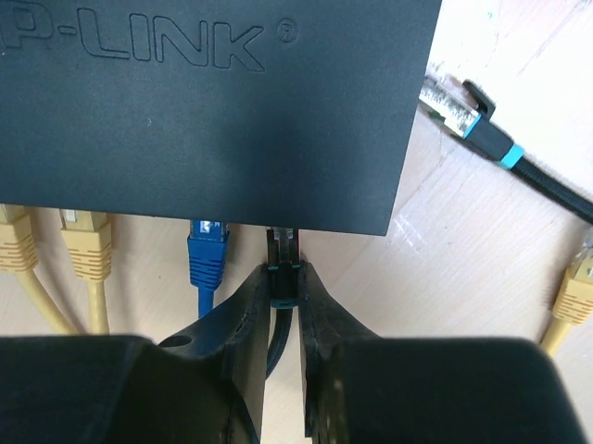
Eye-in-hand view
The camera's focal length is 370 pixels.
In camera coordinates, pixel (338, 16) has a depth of 9 cm.
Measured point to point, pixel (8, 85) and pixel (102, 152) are 3 cm apart.
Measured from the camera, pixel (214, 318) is 9 cm away.
